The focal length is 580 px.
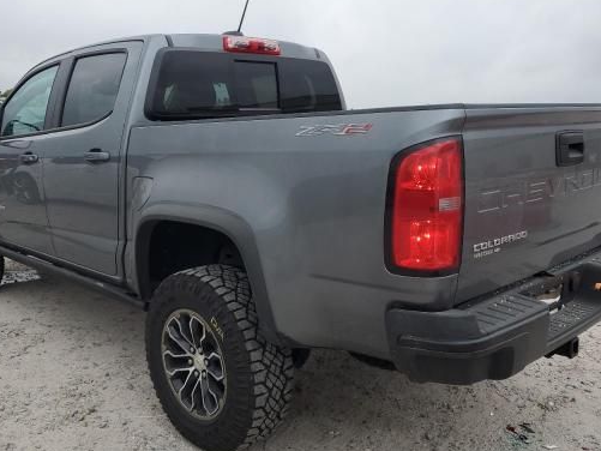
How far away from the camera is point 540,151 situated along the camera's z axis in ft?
7.23

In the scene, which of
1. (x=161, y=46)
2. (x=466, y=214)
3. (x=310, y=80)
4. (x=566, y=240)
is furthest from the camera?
(x=310, y=80)

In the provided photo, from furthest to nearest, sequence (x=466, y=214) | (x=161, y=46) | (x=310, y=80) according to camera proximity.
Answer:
(x=310, y=80) > (x=161, y=46) > (x=466, y=214)

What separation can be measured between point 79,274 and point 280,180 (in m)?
1.85

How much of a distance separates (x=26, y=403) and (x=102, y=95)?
171cm

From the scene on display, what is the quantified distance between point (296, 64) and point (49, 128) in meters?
1.63

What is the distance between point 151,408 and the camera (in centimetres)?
295

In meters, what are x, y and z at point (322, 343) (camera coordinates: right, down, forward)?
(0.08, 0.44, 2.19)

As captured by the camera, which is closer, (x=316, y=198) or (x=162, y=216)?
(x=316, y=198)

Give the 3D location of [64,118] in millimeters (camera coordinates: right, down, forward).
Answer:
(-1449, -659, 3531)

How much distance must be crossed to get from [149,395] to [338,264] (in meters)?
1.63

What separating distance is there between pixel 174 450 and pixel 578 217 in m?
2.04

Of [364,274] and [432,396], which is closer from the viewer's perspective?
[364,274]

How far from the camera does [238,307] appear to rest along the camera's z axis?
93.4 inches

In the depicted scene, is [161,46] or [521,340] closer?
[521,340]

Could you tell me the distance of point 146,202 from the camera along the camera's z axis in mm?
2745

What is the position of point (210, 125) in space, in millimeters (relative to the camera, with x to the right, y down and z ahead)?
(-386, -429, 2495)

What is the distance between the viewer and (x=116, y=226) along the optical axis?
9.80ft

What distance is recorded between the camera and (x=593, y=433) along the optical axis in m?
2.82

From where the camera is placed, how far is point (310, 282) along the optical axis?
212 cm

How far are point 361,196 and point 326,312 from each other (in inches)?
18.0

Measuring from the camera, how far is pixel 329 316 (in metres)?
2.11

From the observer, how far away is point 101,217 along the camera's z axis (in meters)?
3.09
